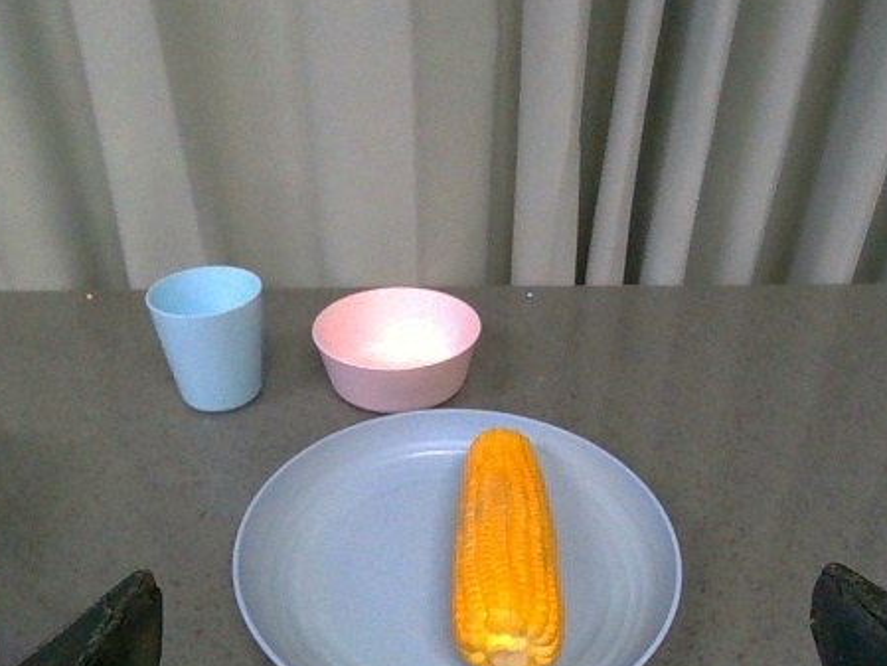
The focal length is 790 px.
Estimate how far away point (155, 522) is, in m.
0.46
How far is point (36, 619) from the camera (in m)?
0.40
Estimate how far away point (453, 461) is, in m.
0.48
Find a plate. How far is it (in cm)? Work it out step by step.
Position in the image: (348, 570)
Edges: (232, 574), (684, 574)
Apparent size = 684 - 232 = 452 px
True size ≈ 21.8 cm
Distance from the camera = focal length * true size / apparent size = 790 * 21.8 / 452 = 38.1 cm
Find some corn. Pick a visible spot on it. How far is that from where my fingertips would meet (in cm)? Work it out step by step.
Where the fingertips would meet: at (481, 589), depth ≈ 10.0 cm
Corn: at (506, 552), depth ≈ 36.3 cm
Ahead = object depth - fingertip depth = 36.3 - 10.0 = 26.3 cm
Right of the fingertips ≈ 3.2 cm
Down from the fingertips ≈ 4.2 cm
Straight-line distance = sqrt(ahead^2 + right^2 + down^2) = sqrt(26.3^2 + 3.2^2 + 4.2^2) = 26.8 cm
